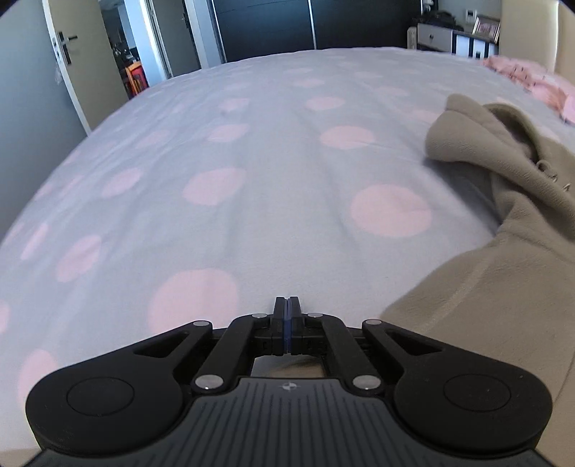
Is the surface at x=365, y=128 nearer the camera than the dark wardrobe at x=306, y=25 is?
yes

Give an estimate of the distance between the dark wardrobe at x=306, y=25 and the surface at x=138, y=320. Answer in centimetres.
213.1 cm

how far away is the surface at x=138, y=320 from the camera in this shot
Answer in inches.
7.2 in

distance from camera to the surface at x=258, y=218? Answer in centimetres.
24.7 cm

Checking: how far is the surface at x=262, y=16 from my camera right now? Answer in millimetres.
1455 mm

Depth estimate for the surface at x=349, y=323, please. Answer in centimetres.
16.5 cm

